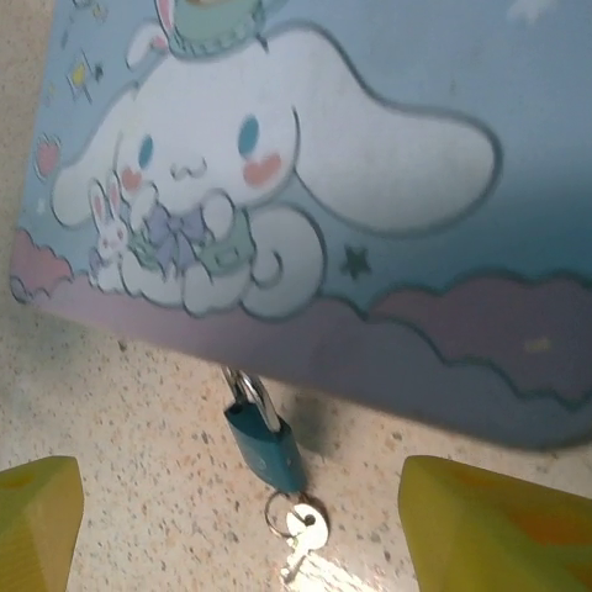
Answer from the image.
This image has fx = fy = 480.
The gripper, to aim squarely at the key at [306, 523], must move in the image down.
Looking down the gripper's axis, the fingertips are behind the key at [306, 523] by four centimetres.
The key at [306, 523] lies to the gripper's right.
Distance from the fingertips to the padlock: five centimetres.
